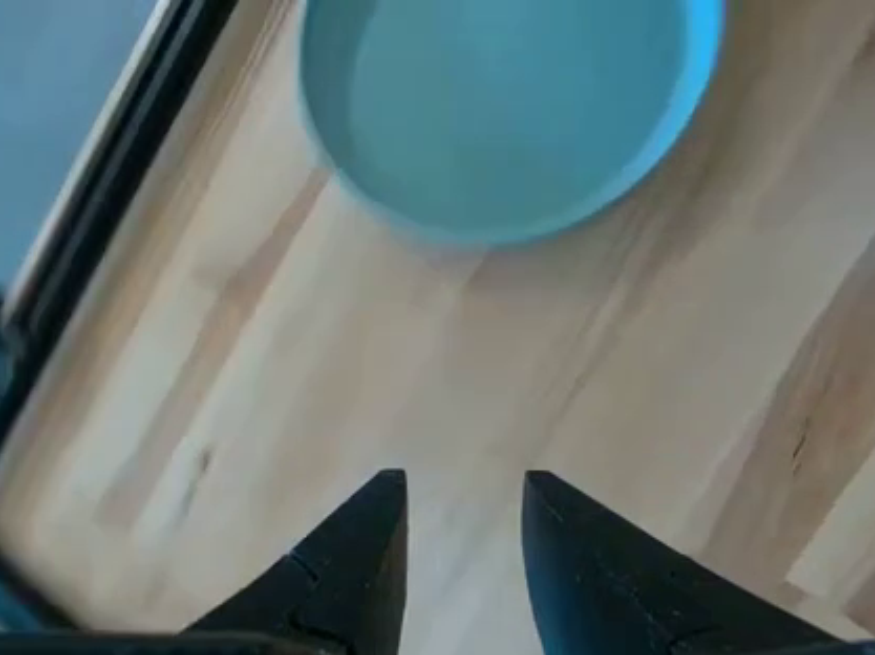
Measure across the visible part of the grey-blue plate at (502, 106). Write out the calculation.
Physical span ≈ 17.0 cm
Opposite edges: (309, 122), (687, 122)
Apparent span = 687 − 309 = 378 px
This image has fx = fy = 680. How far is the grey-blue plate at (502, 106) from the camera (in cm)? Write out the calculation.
Distance = focal length × physical span / apparent span = 680 × 17.0 / 378 = 30.6 cm
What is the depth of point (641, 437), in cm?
29.6
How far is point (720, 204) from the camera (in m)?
0.290
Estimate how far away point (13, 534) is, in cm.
38.3
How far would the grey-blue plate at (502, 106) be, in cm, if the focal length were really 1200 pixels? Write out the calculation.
Distance = focal length × physical span / apparent span = 1200 × 17.0 / 378 = 54.0 cm
